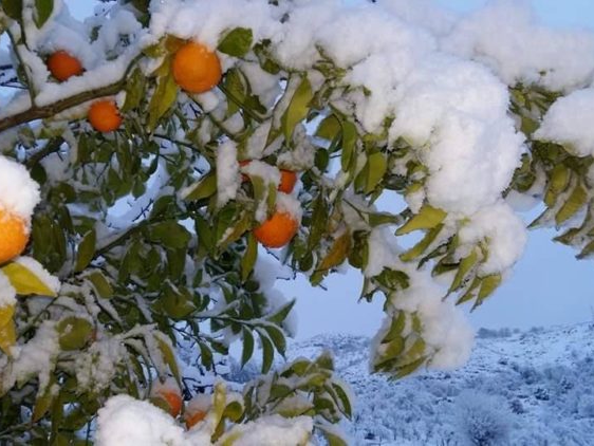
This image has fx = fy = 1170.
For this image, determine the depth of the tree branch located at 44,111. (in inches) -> Roughly 58.7in.
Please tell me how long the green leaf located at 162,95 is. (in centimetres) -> Roughly 8.8cm.
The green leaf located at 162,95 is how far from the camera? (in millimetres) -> Roughly 1436mm.
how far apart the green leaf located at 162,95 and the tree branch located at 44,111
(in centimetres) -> Roughly 16.5cm.
